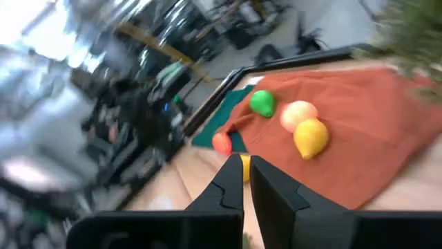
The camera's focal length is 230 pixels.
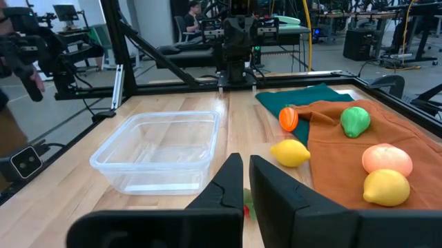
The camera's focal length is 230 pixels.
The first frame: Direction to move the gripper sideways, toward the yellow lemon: right.
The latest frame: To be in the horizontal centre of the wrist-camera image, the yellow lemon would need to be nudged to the left.
